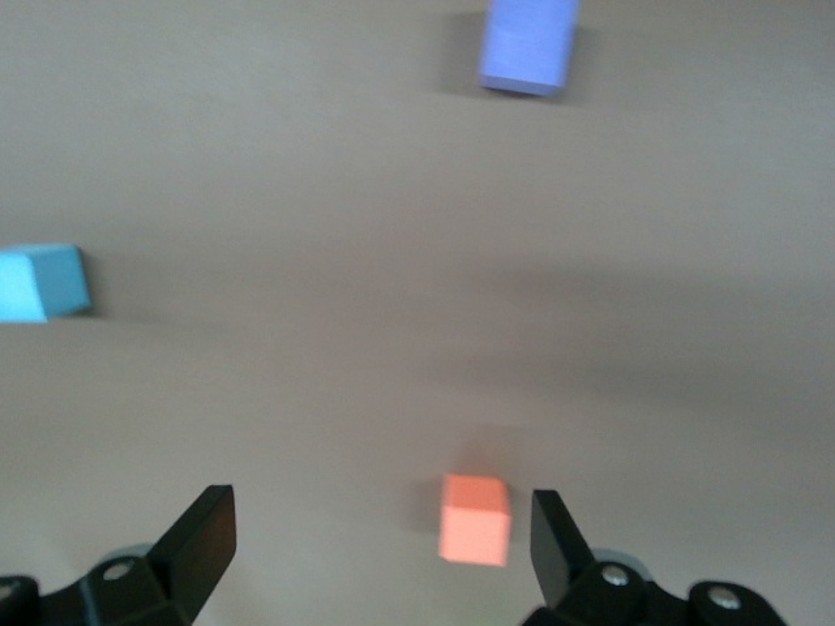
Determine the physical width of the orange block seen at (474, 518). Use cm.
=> Approximately 7.0 cm
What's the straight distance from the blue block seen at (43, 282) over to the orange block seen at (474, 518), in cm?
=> Approximately 46.8 cm
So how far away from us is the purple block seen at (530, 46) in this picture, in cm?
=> Approximately 37.5 cm
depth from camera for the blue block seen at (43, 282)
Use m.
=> Approximately 0.464 m
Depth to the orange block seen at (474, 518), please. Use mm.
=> Approximately 503 mm
